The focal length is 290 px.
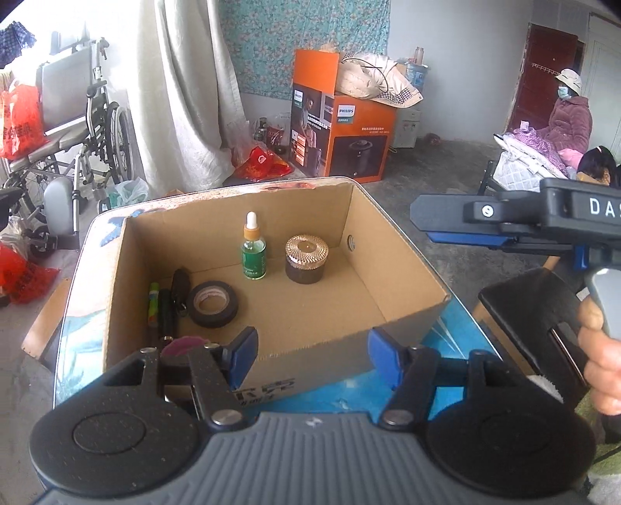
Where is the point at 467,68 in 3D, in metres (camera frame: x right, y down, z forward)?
(1.552, -1.947, 2.091)

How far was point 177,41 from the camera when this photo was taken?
0.782m

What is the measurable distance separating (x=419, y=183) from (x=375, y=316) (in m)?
1.646

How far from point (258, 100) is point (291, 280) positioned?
70.08 inches

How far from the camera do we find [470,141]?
9.216 feet

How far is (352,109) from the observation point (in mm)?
1290

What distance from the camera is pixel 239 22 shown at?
4.251ft

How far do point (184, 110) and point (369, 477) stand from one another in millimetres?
1307

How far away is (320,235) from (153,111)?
107.1cm

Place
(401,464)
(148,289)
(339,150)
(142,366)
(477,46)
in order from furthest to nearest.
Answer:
1. (477,46)
2. (339,150)
3. (148,289)
4. (142,366)
5. (401,464)

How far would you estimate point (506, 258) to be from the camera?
1.318 meters

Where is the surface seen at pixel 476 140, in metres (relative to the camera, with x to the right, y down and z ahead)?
(1.954, -1.474, 2.815)

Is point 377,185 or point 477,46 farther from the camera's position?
point 477,46

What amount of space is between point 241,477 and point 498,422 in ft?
0.188

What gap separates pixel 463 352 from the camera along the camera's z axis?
34.6 centimetres

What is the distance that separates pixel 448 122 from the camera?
2.470m

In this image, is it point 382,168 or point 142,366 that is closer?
point 142,366

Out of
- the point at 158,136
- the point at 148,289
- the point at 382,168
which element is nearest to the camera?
the point at 148,289

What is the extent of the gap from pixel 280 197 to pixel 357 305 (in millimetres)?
178

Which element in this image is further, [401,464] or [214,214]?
[214,214]

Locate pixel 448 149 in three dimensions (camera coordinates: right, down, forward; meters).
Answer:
(1.335, -1.119, 2.456)

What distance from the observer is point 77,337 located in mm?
292

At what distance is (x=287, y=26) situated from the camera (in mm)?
1429
